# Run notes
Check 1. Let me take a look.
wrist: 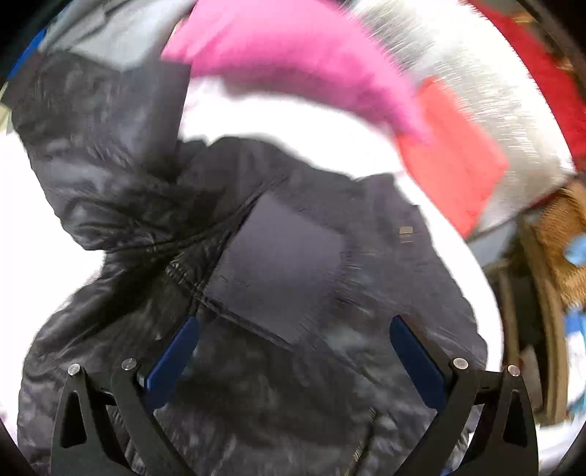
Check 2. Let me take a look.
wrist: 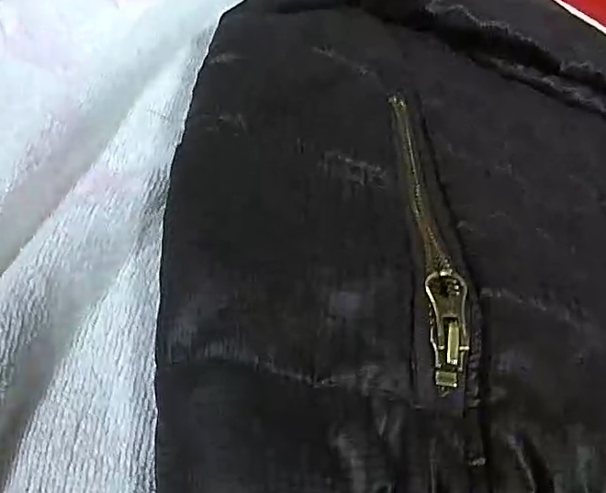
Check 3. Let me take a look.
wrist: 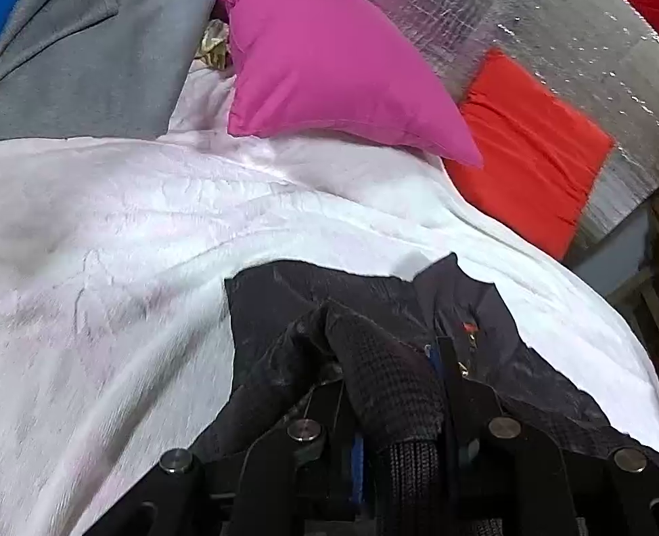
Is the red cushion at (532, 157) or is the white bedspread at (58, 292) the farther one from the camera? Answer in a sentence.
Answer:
I think the red cushion.
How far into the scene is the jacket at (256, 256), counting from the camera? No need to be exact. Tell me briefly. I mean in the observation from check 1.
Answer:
About 16 centimetres.
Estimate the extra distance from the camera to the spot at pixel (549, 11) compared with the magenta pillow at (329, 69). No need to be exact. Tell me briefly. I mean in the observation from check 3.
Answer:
Roughly 29 centimetres farther from the camera.
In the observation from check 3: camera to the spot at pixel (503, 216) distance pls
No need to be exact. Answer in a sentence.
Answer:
It's about 82 centimetres away.
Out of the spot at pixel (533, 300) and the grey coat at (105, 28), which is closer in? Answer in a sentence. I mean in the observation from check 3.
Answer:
The grey coat at (105, 28) is in front.
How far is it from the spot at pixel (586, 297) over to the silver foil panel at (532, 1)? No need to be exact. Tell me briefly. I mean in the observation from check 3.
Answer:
Just about 69 centimetres.
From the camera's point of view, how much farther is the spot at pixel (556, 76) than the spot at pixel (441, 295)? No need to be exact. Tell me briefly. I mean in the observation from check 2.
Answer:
About 18 centimetres further away.
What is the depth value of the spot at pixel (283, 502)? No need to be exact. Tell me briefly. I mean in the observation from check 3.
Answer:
Roughly 6 centimetres.
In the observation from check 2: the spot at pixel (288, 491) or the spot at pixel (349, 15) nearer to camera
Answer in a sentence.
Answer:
I'd say the spot at pixel (288, 491).
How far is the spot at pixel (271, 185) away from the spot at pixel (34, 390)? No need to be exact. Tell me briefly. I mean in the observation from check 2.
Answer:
9 centimetres or so.
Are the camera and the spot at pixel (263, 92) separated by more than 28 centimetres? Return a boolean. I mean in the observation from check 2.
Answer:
False
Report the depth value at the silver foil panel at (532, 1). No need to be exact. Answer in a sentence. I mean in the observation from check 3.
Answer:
It's roughly 73 centimetres from the lens.
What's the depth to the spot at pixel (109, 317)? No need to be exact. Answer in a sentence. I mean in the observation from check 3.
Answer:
It's roughly 30 centimetres from the lens.
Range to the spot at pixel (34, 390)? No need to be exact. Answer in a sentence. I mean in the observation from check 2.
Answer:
It's about 13 centimetres away.
